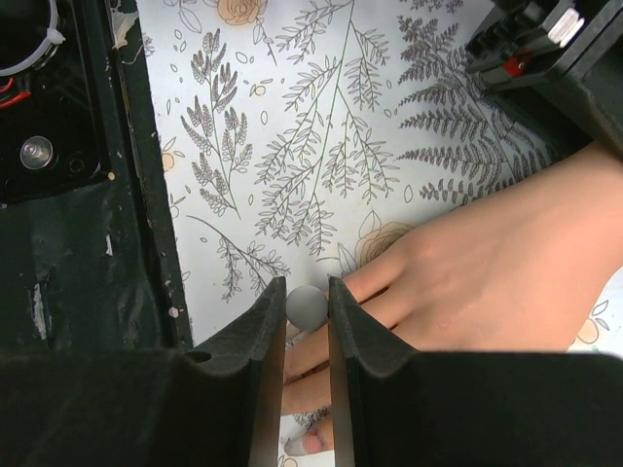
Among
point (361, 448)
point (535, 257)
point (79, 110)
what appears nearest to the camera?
point (361, 448)

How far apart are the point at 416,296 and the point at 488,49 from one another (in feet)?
0.358

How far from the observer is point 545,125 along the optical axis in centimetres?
17.4

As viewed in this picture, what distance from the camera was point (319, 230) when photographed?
20.3 cm

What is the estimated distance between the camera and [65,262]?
0.215 meters

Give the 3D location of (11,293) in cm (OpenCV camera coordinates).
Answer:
(-16.9, 3.1, 21.3)

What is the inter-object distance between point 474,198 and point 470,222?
0.114 ft

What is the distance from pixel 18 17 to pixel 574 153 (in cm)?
28.6

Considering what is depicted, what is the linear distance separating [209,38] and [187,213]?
0.105 m

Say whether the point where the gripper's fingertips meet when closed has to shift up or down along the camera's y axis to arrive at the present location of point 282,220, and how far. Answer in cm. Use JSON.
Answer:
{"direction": "up", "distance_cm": 2.8}

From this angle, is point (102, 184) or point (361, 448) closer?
point (361, 448)

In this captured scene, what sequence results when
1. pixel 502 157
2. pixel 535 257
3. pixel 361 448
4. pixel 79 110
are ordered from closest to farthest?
pixel 361 448, pixel 535 257, pixel 502 157, pixel 79 110

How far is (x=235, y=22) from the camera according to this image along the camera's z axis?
8.74 inches

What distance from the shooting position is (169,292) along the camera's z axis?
0.211 metres

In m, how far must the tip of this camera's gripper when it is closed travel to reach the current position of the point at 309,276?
0.051

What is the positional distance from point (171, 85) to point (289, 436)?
0.203m

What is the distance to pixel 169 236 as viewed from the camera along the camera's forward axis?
8.40 inches

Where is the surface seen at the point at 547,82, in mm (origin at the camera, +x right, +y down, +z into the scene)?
(81, -53, 130)

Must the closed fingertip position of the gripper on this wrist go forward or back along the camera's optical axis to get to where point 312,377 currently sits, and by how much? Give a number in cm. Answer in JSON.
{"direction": "forward", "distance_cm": 3.0}

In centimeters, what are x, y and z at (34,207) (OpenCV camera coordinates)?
(-16.1, -1.7, 21.9)

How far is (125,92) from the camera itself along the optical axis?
226mm

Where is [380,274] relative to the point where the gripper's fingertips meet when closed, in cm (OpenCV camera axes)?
(3.3, -0.2, 3.0)

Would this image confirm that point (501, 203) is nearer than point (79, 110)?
Yes

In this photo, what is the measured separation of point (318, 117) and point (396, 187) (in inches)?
2.27

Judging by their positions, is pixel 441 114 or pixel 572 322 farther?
pixel 441 114

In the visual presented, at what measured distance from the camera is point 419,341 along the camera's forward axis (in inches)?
6.47

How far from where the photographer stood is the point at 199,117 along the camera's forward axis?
216mm
